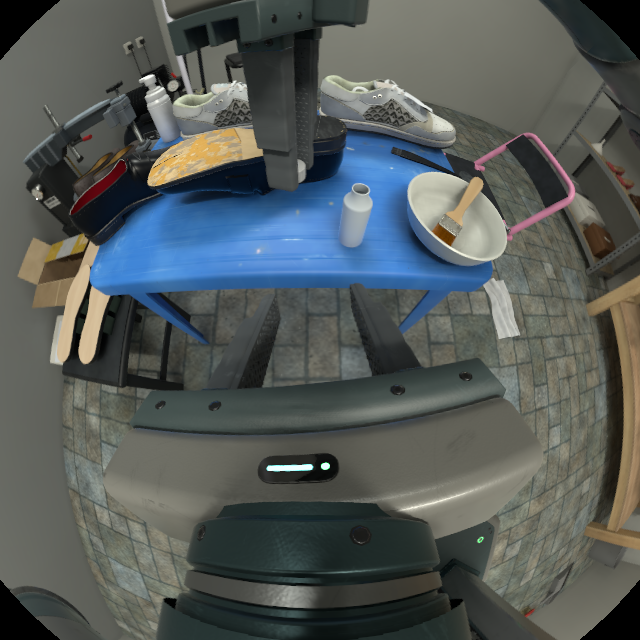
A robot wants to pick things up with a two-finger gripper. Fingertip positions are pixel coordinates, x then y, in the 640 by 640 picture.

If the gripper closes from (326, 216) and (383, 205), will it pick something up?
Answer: Yes

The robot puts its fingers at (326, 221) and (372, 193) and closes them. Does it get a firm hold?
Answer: Yes

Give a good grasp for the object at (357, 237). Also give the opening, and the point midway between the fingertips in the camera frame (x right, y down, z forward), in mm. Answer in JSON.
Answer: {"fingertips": [[332, 206], [379, 217]], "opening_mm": 52, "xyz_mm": [39, -116, 247]}

